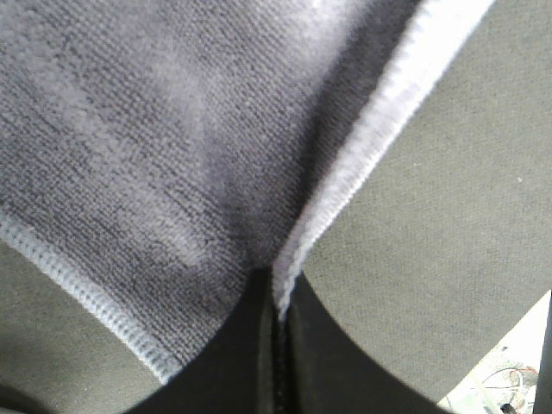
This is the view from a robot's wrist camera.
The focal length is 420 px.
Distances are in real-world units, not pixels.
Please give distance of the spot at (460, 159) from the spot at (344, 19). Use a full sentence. The distance of the spot at (460, 159) from the spot at (344, 19) is about 8cm.
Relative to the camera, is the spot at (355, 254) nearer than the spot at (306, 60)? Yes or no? No
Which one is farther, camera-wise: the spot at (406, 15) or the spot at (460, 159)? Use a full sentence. In terms of distance to the camera, between the spot at (406, 15) and the spot at (460, 159) the larger belongs to the spot at (460, 159).
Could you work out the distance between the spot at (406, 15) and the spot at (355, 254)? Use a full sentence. From the spot at (406, 15) to the spot at (355, 254) it is 10cm.
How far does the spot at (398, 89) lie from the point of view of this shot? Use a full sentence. From the viewpoint of this photo, the spot at (398, 89) is 13cm away.
